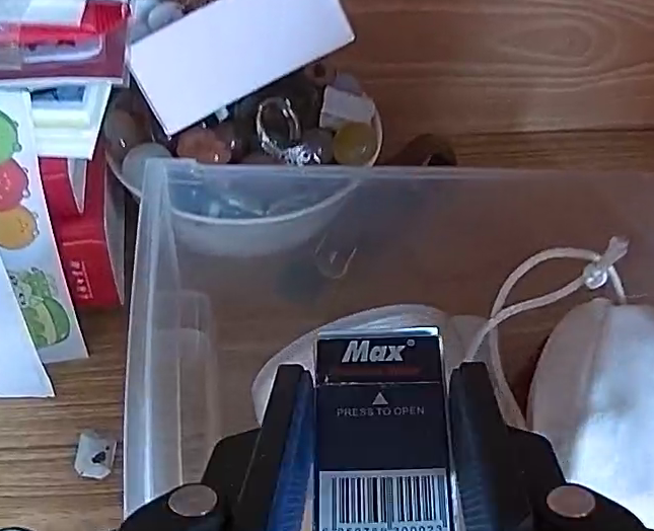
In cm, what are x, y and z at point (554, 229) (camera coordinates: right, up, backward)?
(8.4, 1.3, -21.9)

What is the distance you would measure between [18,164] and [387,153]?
200 millimetres

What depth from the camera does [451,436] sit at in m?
0.11

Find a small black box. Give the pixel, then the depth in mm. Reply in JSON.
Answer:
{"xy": [382, 444], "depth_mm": 114}

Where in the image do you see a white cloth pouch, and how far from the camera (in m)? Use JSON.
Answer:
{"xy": [629, 424], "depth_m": 0.117}

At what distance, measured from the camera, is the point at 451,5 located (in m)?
0.27

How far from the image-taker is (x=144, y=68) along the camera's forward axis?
0.19m

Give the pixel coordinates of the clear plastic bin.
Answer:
(152, 282)

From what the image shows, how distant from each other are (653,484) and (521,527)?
0.181 feet

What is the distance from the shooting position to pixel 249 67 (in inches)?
7.74

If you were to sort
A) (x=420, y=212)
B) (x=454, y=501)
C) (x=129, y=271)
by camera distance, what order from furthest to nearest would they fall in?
(x=129, y=271)
(x=420, y=212)
(x=454, y=501)

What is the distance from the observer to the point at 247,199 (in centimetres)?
19.6

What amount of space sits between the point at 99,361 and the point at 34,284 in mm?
43

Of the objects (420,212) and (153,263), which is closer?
(153,263)

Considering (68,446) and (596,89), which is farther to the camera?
(596,89)

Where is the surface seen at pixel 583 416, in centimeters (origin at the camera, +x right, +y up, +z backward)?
(5.2, -3.2, -11.7)

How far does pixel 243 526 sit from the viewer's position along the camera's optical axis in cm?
7.9

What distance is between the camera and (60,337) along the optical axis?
8.25 inches

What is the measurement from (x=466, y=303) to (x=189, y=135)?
0.12m

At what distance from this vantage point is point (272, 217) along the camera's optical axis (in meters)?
0.20
